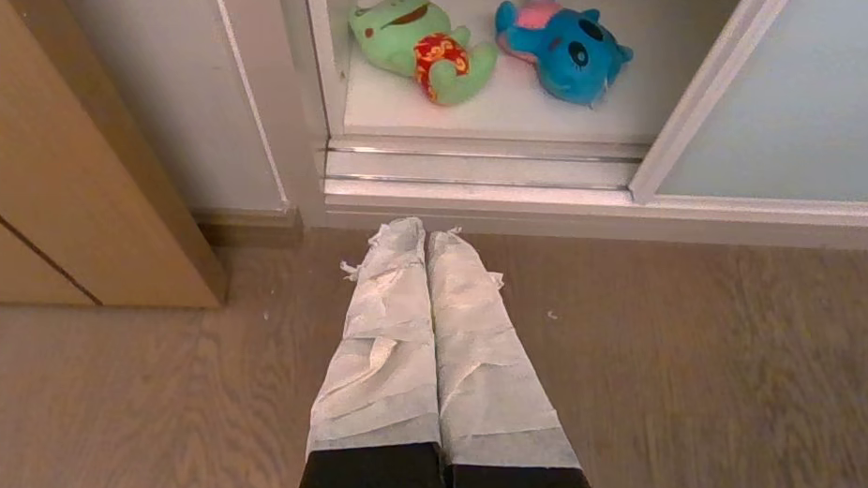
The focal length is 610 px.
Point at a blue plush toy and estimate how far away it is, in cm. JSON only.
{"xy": [562, 39], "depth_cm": 72.3}
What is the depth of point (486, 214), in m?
0.773
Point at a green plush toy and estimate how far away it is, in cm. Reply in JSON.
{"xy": [422, 46], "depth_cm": 75.2}
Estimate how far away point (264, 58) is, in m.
0.537
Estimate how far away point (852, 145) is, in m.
0.618
